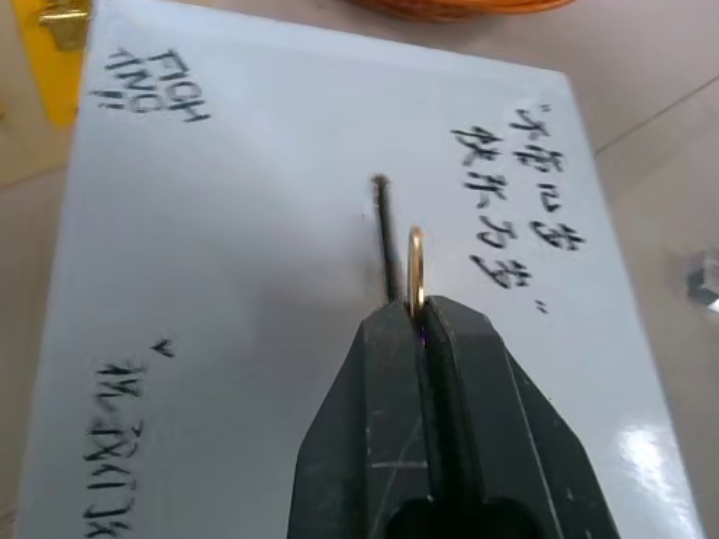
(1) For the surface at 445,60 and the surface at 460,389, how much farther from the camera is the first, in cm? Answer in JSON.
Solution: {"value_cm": 9.4}
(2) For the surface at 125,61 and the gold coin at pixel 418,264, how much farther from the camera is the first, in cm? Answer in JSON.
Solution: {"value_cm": 2.6}
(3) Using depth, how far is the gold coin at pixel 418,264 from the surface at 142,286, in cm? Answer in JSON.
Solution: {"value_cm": 5.6}
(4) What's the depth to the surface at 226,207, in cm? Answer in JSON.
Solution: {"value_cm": 12.7}
